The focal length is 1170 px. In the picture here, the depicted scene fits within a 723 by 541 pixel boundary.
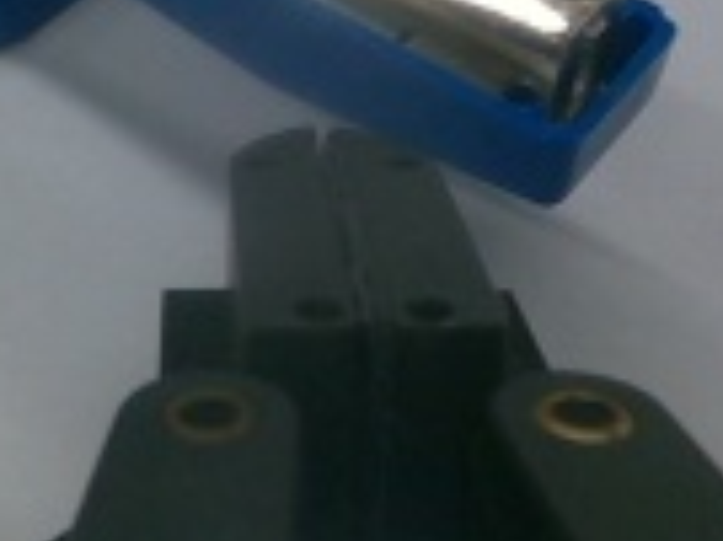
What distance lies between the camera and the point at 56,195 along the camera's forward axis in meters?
0.15

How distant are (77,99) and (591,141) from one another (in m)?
0.07

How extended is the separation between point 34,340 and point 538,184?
0.06 metres

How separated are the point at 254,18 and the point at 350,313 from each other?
69 millimetres

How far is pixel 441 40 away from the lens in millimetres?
125

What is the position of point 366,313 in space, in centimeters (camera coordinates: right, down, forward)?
(0.0, 0.3, 7.7)

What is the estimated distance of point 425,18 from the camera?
0.12m

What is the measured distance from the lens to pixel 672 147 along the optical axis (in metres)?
0.17

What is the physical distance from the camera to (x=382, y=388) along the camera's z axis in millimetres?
76

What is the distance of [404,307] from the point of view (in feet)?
0.25

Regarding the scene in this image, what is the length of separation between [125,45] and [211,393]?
0.353 feet

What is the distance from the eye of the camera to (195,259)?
0.15 metres

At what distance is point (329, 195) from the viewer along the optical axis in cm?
9.2

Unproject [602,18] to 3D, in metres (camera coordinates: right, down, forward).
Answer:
(0.025, -0.026, 0.122)

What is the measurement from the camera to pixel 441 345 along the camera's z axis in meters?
0.08

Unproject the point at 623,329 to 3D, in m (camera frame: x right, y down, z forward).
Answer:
(0.031, 0.007, 0.148)
